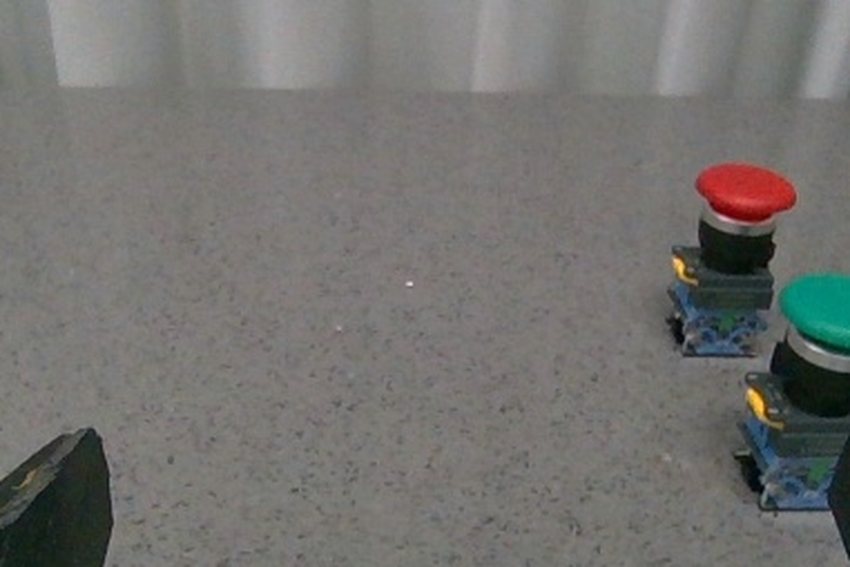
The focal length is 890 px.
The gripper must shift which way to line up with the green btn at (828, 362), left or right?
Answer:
Right
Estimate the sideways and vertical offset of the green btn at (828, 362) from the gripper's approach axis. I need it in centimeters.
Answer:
13.1 cm to the right / 9.4 cm down
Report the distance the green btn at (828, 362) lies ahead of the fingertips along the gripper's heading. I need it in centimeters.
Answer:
14.4 cm
